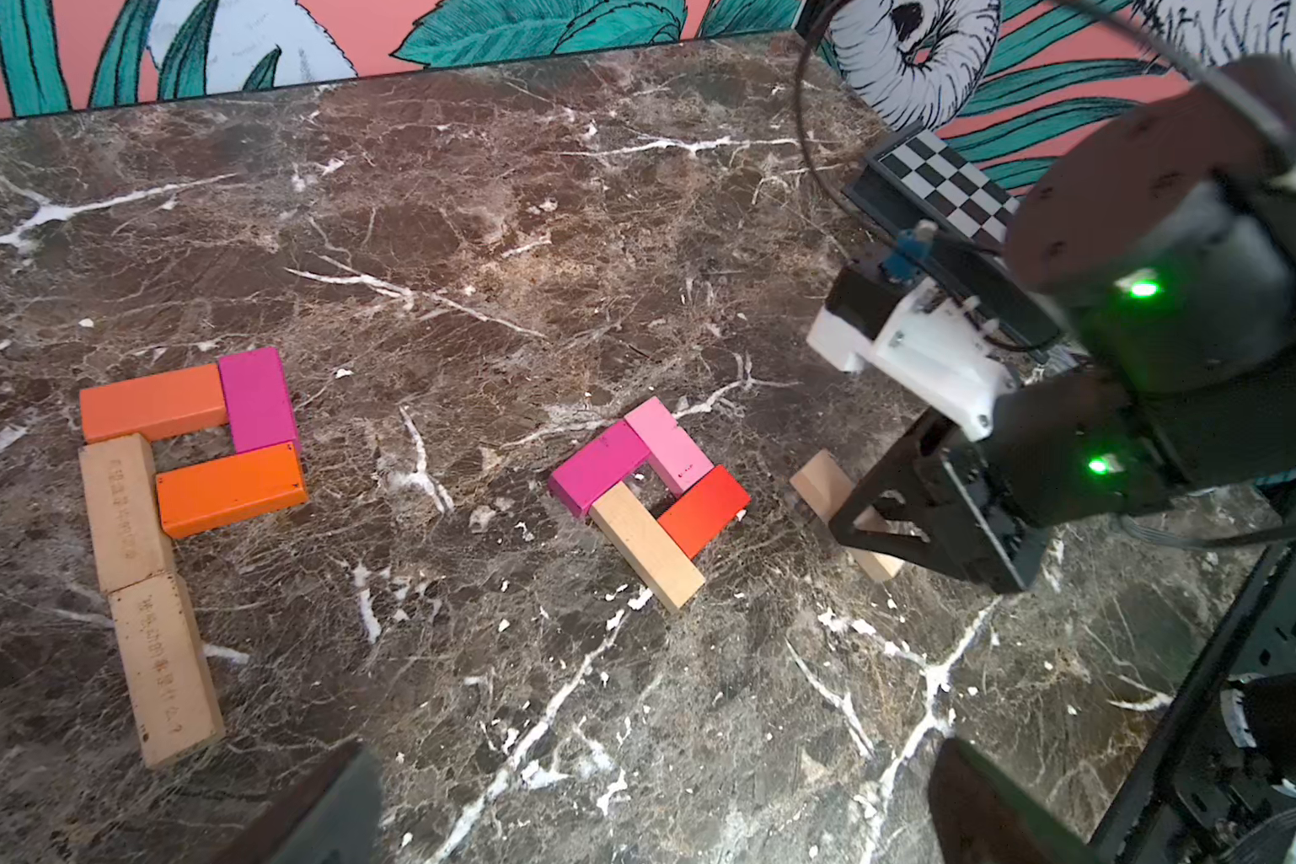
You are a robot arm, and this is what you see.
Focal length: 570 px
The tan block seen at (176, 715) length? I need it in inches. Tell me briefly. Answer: Around 2.9 inches, longest side.
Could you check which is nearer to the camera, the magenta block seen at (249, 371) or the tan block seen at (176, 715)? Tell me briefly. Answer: The tan block, I think.
